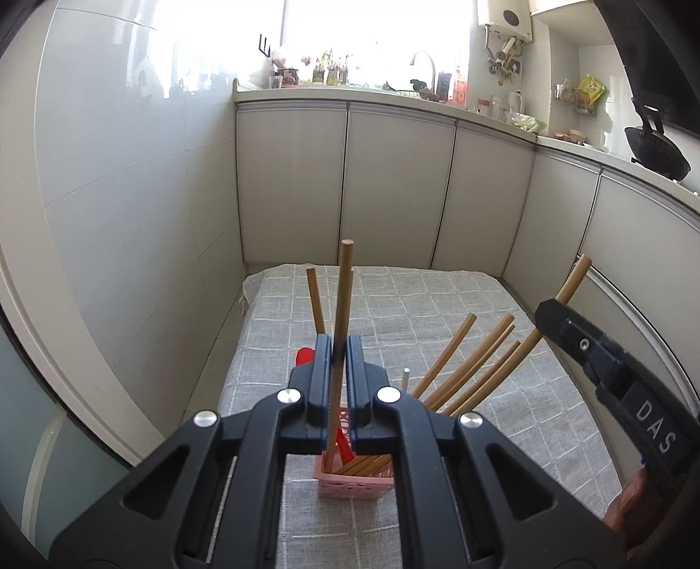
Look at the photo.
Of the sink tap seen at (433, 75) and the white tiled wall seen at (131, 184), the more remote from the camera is the sink tap.
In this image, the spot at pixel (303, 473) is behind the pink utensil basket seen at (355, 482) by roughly 3 inches.
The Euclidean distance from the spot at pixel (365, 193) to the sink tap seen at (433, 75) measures 33 inches.
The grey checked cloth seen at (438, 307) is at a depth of 20 inches.
